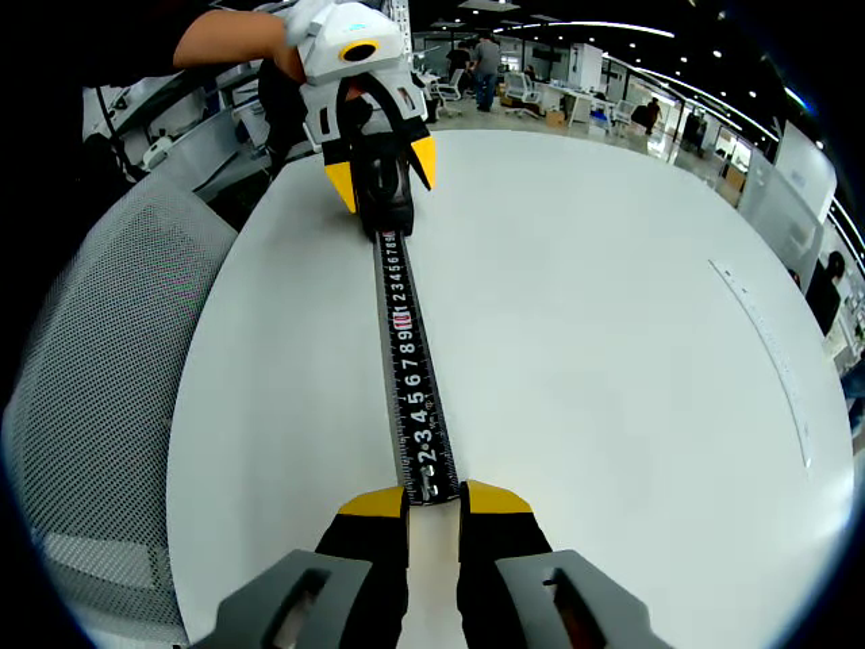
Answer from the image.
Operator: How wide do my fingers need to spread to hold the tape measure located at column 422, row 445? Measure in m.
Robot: Around 0.025 m.
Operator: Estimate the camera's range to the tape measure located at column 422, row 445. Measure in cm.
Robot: Around 12.5 cm.
